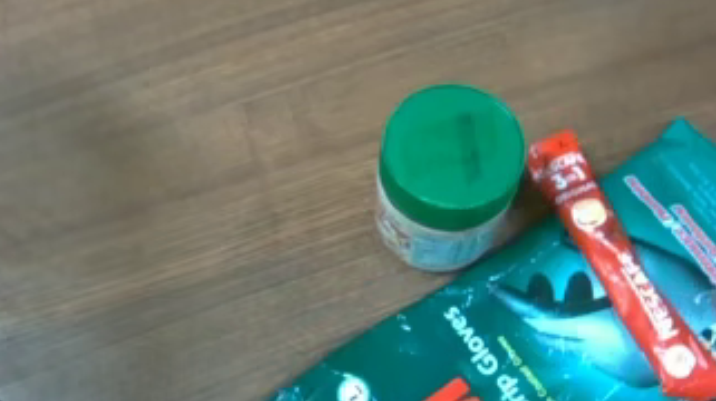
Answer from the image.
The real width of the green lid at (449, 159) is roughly 63 millimeters.
